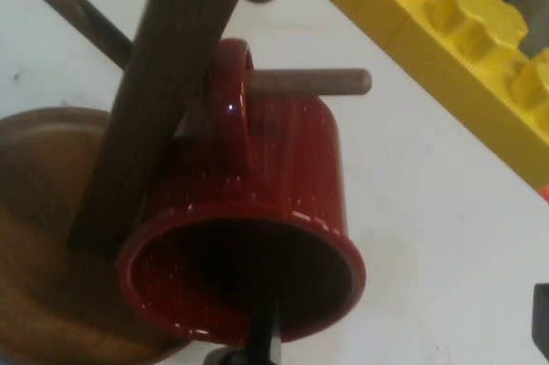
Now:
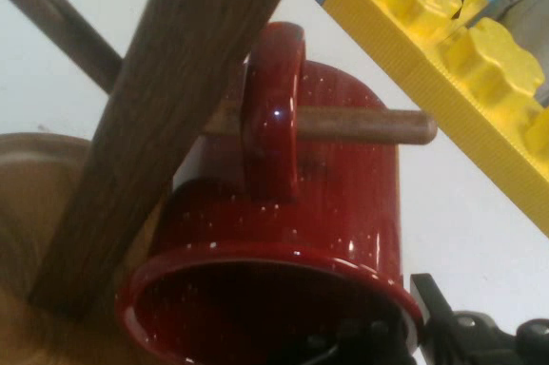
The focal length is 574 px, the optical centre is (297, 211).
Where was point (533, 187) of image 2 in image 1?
[519, 136]
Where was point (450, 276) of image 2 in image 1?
[428, 215]
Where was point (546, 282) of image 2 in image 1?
[519, 219]
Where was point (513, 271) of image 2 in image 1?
[487, 210]
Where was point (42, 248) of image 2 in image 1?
[75, 201]
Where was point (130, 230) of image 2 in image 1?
[146, 177]
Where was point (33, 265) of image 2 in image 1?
[69, 215]
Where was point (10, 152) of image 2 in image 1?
[42, 124]
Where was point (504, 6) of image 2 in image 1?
out of view
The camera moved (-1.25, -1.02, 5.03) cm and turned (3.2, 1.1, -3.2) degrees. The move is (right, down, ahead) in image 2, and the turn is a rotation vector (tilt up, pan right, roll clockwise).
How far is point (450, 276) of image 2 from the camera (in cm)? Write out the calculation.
Match in image 1: (428, 215)
Lens distortion: small
Without the rotation = (428, 215) rotated by (-3.2, -1.1, 3.2) degrees = (415, 254)
Disparity in x = 415 - 450 = -35 px
Pixels from centre = 415 - 297 = 118 px
Depth = (focal length * move right - pixels from centre * move ahead) / disparity = (574 * (-1.25) - 118 * 5.03) / (-35) = (-717.5 - 593.54) / (-35) = -1311.04 / (-35) = 37.5 cm
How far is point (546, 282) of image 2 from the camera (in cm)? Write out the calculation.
Match in image 1: (519, 219)
Lens distortion: small
Without the rotation = (519, 219) rotated by (-3.2, -1.1, 3.2) degrees = (505, 263)
Disparity in x = 505 - 546 = -41 px
Pixels from centre = 505 - 297 = 208 px
Depth = (focal length * move right - pixels from centre * move ahead) / disparity = (574 * (-1.25) - 208 * 5.03) / (-41) = (-717.5 - 1046.24) / (-41) = -1763.74 / (-41) = 43.0 cm
